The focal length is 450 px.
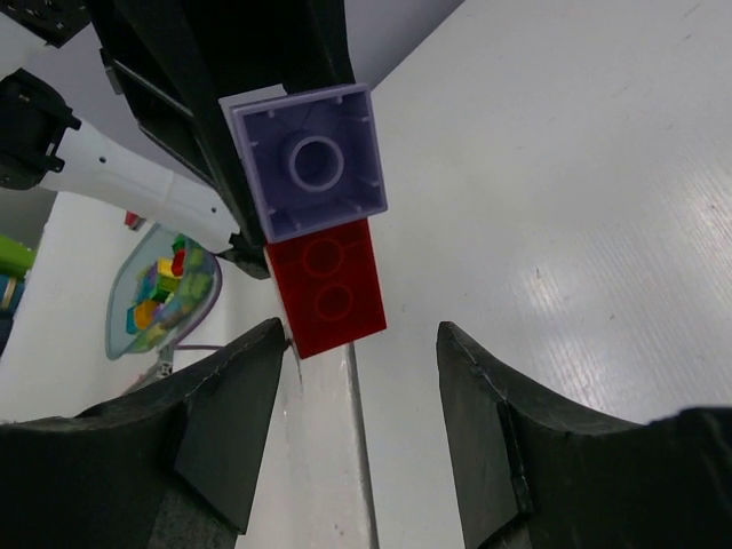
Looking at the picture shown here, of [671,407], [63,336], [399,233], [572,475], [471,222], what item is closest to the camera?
[572,475]

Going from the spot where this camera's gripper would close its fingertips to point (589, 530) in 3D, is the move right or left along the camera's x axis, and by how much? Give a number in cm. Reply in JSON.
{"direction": "right", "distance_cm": 2.9}

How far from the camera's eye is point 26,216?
221.0 centimetres

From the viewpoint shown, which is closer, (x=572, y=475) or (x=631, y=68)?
(x=572, y=475)

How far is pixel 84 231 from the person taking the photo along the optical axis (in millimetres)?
1681

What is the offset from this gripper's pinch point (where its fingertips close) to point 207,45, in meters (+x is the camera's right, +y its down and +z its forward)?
(-0.052, -0.097, 0.004)

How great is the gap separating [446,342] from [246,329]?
668mm

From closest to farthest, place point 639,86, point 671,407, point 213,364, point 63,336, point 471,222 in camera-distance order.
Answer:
point 213,364, point 671,407, point 639,86, point 471,222, point 63,336

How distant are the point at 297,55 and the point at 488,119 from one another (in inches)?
15.98

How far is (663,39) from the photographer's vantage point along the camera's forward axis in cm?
38.6

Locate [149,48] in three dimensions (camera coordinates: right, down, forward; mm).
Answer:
(-56, -56, 111)

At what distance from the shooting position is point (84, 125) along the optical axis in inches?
16.74

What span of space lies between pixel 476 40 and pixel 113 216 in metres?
1.346

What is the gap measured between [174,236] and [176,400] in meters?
1.016

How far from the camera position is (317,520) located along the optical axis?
1.611ft

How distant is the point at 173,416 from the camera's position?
72 millimetres

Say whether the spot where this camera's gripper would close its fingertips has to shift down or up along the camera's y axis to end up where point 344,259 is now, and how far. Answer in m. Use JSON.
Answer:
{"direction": "up", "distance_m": 0.022}

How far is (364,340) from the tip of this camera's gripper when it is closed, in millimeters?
393

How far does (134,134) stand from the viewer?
689 millimetres

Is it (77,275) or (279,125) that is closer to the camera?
(279,125)

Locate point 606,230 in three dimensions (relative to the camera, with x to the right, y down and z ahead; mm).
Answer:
(190, -34, 368)

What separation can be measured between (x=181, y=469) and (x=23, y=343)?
7.199 ft

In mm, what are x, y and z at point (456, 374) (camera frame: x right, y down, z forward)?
(19, 24, 106)

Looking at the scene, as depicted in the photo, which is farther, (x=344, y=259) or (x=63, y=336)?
(x=63, y=336)

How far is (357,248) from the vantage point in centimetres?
13.5

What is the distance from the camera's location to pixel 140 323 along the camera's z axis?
3.104ft

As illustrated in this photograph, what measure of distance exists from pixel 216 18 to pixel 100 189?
1.218ft
